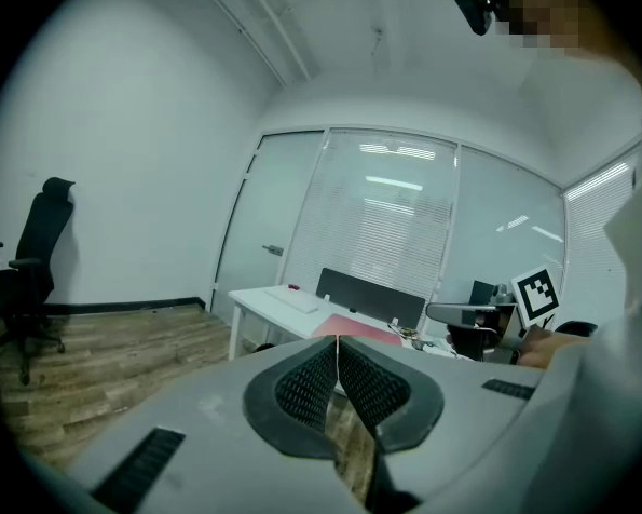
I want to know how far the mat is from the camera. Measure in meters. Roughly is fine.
0.89
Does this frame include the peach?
No.
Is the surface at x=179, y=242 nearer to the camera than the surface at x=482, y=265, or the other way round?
surface at x=482, y=265
